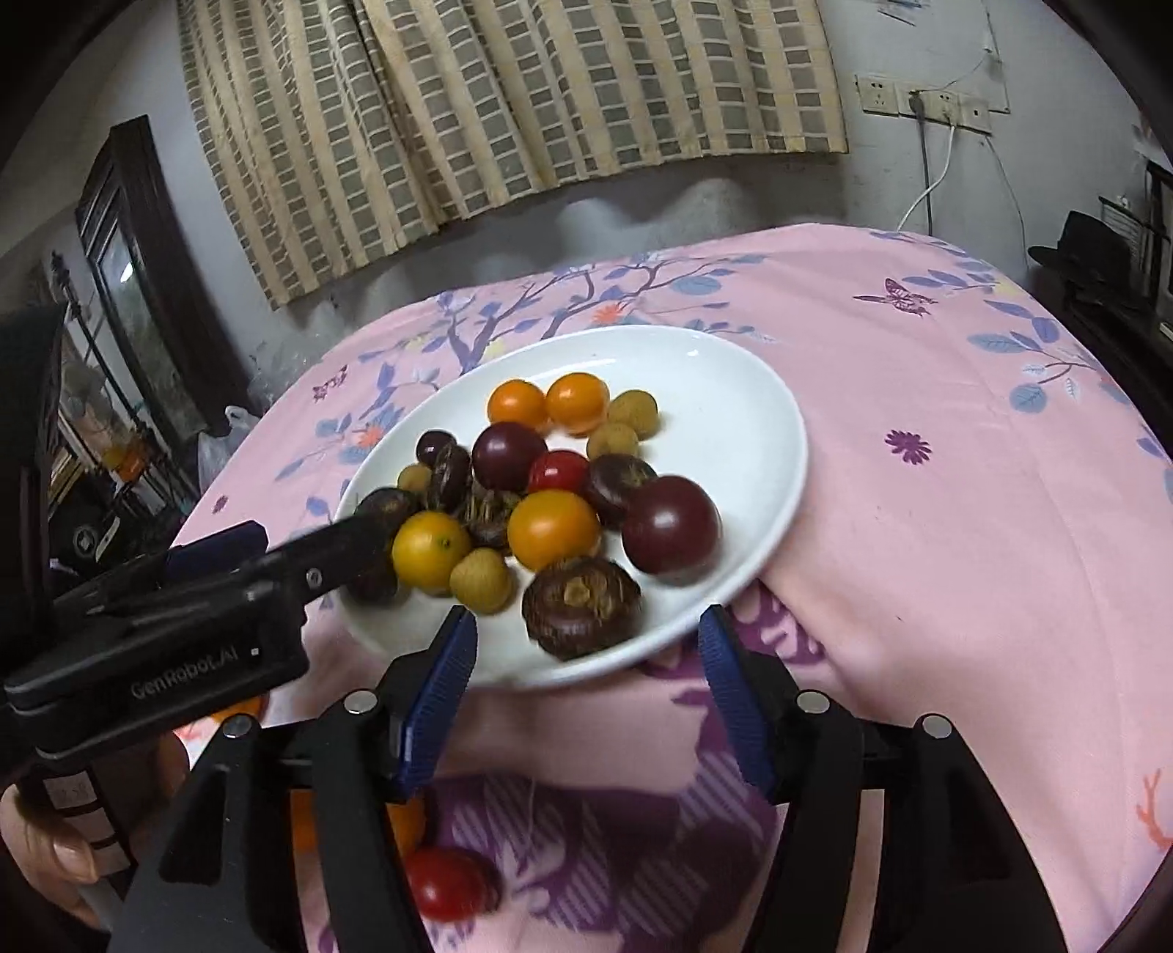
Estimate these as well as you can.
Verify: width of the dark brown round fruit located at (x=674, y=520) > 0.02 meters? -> Yes.
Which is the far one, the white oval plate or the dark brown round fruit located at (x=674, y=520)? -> The white oval plate.
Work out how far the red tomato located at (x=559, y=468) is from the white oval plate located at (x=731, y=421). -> 0.095 meters.
